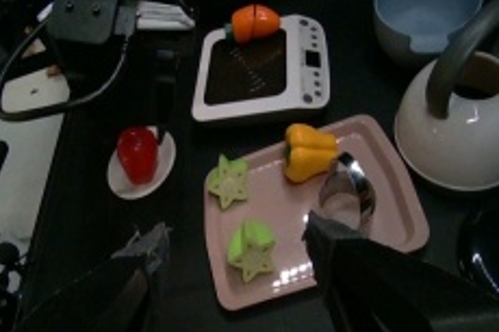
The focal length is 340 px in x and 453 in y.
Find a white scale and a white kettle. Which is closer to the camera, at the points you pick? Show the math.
White scale: pixel (261, 66), depth ≈ 46.3 cm
White kettle: pixel (454, 113), depth ≈ 31.5 cm
Compare the depths: 31.5 < 46.3
Answer: white kettle
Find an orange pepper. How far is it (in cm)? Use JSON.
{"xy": [313, 148], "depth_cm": 37.7}
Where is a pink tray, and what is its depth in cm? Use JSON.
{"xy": [378, 222], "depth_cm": 34.5}
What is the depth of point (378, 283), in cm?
9.2
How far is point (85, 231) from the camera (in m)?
0.44
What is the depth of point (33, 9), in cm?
77.6
